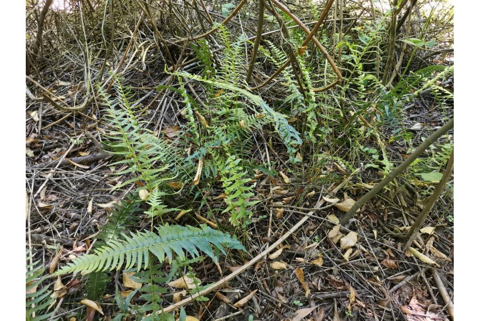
- how long is the thing, the fern at <153, 245>
- 0.424 m
- depth check: the fern at <153, 245> vs the dry stick at <255, 258>, which is farther
- the dry stick
